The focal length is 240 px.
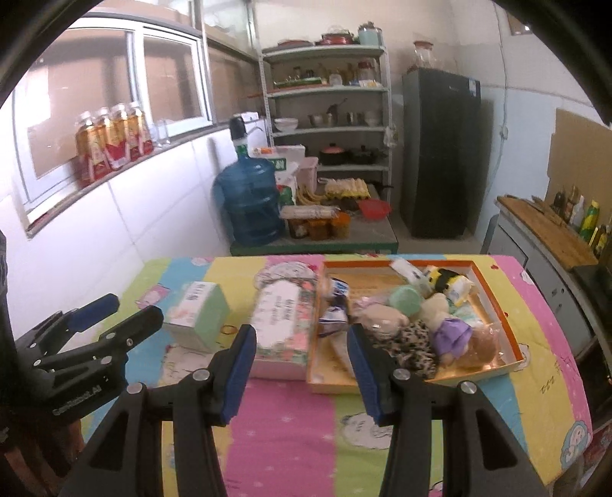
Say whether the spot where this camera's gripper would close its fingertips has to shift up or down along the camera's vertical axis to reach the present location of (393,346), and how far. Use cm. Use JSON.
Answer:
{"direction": "down", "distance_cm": 5.6}

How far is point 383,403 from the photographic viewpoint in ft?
0.223

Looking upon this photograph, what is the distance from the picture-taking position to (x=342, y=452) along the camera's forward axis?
0.194 metres

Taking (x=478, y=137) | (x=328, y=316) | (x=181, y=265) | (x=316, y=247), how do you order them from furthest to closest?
(x=478, y=137)
(x=316, y=247)
(x=181, y=265)
(x=328, y=316)

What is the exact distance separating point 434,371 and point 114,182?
739 millimetres

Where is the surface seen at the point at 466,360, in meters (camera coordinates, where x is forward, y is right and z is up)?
(0.235, 0.214, -0.122)

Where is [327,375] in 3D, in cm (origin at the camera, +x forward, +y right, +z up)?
(27.1, 3.0, -13.6)

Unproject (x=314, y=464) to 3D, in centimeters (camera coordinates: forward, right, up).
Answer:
(18.6, 1.2, -21.2)

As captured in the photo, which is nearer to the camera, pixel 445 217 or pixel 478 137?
pixel 478 137

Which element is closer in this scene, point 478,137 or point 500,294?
point 500,294

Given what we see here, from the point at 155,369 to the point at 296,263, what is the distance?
1.080 ft

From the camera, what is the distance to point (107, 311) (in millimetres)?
158

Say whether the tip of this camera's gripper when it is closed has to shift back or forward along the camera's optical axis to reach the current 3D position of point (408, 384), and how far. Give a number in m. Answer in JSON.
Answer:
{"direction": "back", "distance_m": 0.058}

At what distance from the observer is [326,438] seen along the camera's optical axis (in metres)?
0.209

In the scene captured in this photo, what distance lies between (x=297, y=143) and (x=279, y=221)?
4.086 ft

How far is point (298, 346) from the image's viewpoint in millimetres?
253

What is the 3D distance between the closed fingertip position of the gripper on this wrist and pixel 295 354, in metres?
0.131

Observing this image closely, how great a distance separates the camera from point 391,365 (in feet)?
0.281

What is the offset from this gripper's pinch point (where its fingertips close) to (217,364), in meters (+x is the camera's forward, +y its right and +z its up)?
(-0.044, -0.036, -0.003)

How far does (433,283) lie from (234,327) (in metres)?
0.327

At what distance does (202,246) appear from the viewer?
88.1cm

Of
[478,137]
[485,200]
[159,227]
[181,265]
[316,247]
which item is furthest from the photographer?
[485,200]

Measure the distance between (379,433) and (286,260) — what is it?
1.187 ft

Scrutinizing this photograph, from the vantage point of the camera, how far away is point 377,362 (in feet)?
0.287

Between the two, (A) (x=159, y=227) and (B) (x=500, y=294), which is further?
(A) (x=159, y=227)

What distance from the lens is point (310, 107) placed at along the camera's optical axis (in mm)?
1795

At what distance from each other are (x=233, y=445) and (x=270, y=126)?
200.0 cm
